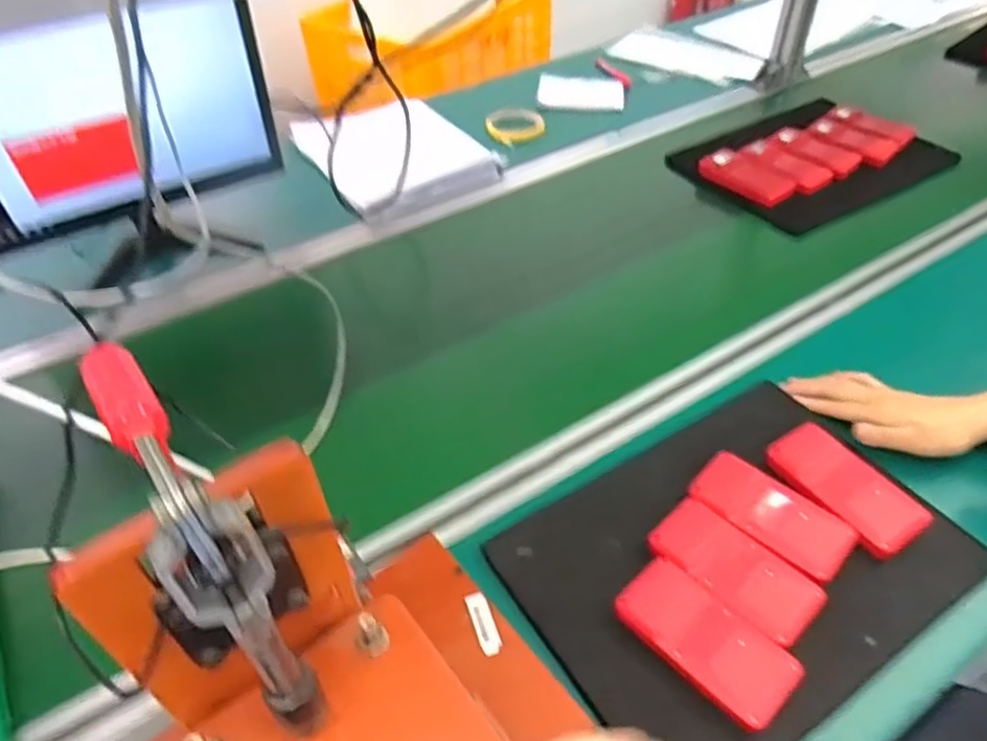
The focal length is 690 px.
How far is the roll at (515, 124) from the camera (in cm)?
113.5
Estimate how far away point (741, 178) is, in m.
0.963
